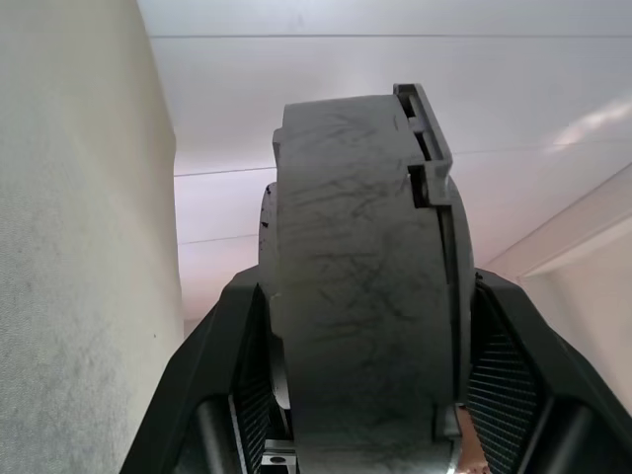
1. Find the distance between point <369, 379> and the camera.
It's about 7.0 cm away.
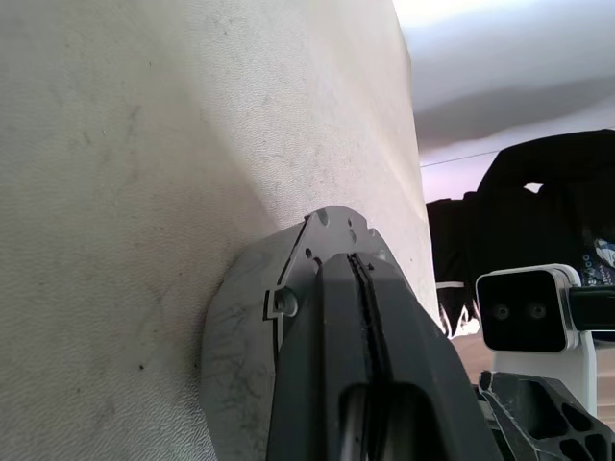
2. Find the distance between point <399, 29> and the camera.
It's about 61.1 cm away.
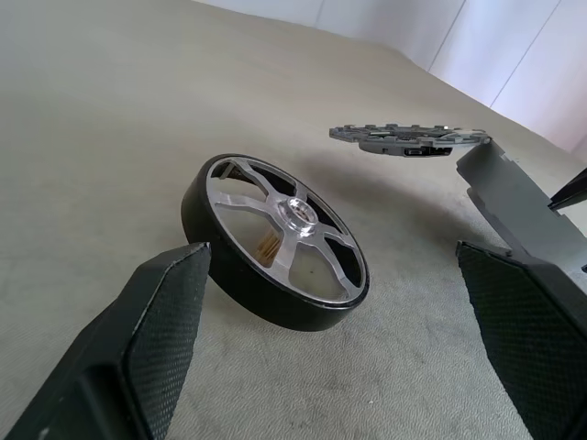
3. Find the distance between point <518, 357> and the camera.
It's about 7.3 cm away.
